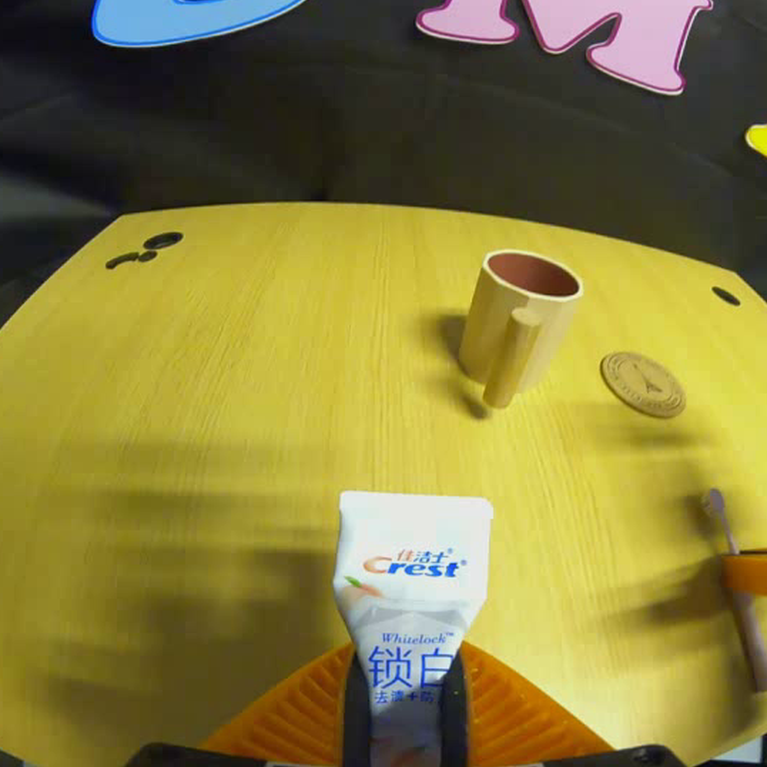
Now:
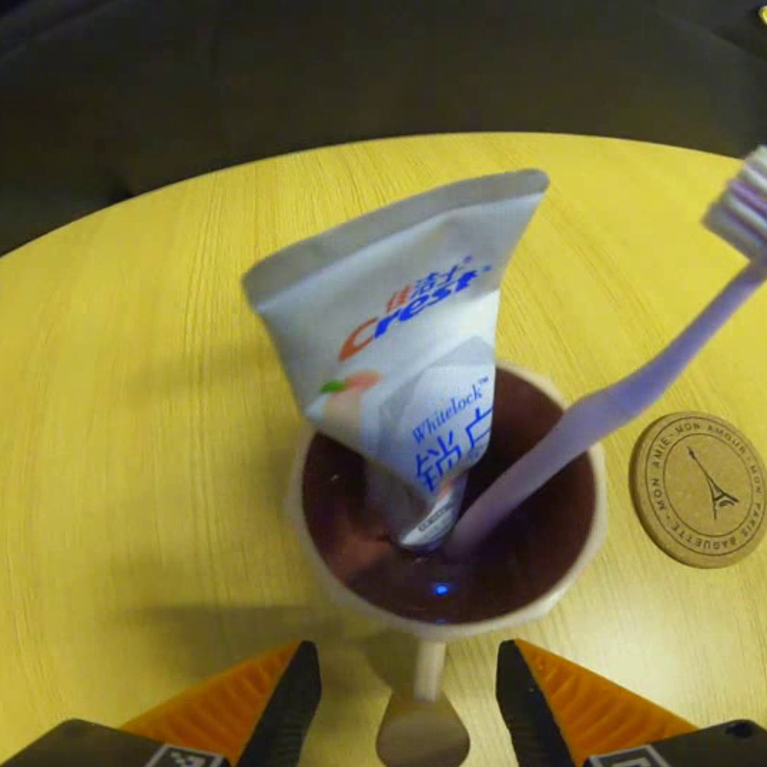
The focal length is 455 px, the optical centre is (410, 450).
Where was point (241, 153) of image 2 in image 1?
[410, 199]
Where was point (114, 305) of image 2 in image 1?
[325, 249]
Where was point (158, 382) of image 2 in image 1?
[357, 283]
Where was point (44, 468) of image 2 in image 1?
[266, 300]
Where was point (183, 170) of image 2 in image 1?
[373, 197]
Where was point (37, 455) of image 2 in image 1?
[260, 295]
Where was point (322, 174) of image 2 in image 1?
[453, 225]
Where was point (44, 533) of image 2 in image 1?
[257, 325]
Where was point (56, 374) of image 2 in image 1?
[280, 266]
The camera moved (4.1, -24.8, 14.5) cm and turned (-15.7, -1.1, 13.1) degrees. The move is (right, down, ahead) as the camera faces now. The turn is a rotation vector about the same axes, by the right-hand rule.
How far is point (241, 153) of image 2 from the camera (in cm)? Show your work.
Match in image 1: (410, 199)
Lens distortion: too large to triangulate
Depth by eye ≈ 27.8 cm
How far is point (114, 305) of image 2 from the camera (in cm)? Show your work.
Match in image 1: (325, 249)
Lens distortion: too large to triangulate
Depth by eye ≈ 25.5 cm
